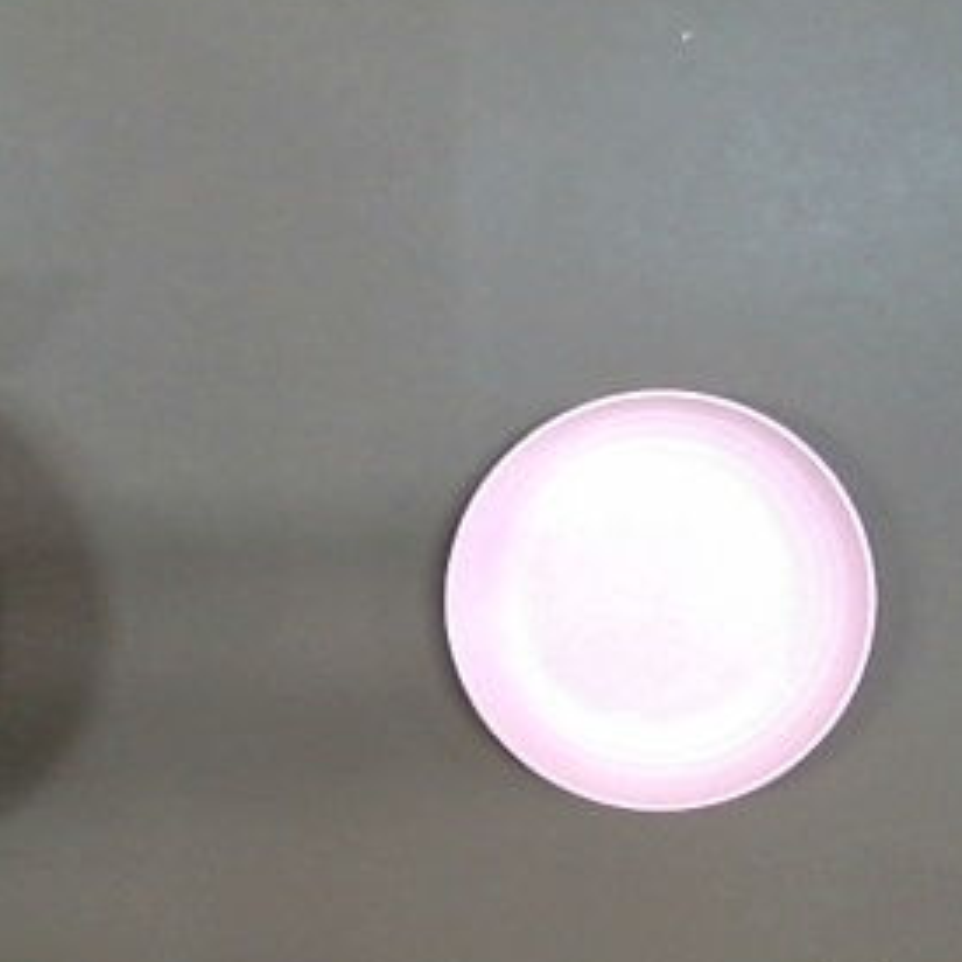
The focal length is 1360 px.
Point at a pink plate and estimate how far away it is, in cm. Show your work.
Location: (659, 571)
Edges: (511, 450), (810, 749)
Size in the image = sqrt((810 - 511)^2 + (749 - 450)^2) = 423 px
Physical size: about 19.6 cm
Depth = focal length * physical size / size in the image = 1360 * 19.6 / 423 = 63.0 cm
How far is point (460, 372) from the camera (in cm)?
63.3
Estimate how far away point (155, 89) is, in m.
0.624
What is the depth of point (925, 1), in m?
0.597
